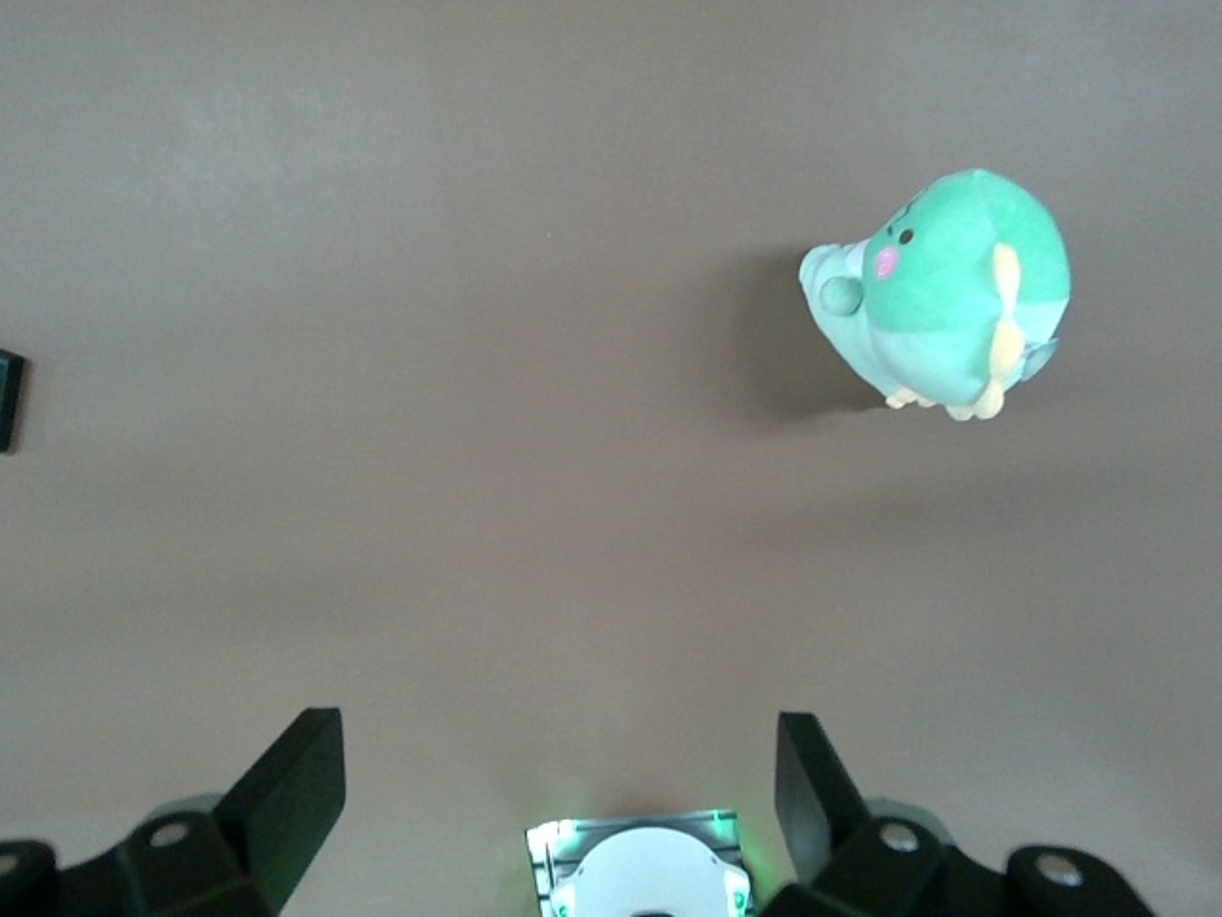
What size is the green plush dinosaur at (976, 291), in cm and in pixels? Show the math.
Real span ≈ 14.3 cm
Endpoints: (848, 363), (1064, 243)
Apparent span = sqrt((1064 - 848)^2 + (363 - 243)^2) = 247 px
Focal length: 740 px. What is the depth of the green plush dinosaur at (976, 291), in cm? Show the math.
Distance from the camera = focal length * real span / apparent span = 740 * 14.3 / 247 = 42.8 cm
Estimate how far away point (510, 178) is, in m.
0.525
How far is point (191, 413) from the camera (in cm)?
57.1
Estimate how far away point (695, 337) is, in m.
0.557
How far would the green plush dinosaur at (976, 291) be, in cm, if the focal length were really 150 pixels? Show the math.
Distance from the camera = focal length * real span / apparent span = 150 * 14.3 / 247 = 8.7 cm
